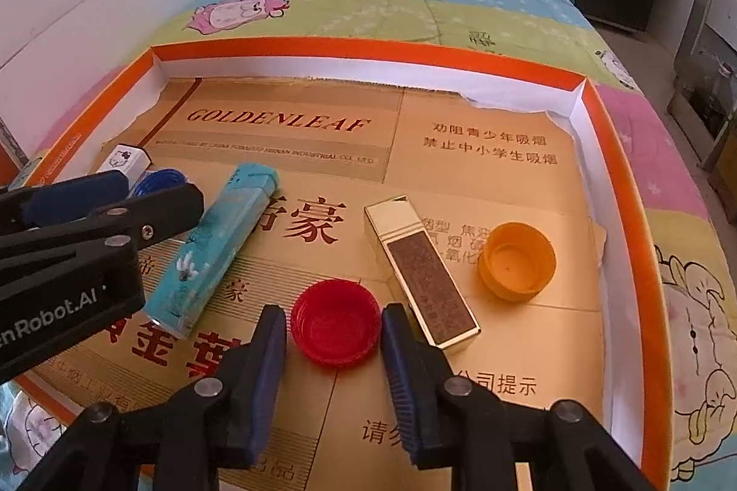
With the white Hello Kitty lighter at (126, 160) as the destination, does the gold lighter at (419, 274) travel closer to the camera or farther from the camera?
farther
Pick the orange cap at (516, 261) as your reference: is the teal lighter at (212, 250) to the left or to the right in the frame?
left
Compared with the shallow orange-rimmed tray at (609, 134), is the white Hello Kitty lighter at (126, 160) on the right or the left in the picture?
left
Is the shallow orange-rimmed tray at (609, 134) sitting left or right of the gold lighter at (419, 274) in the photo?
right
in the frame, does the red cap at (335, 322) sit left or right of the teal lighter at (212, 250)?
right
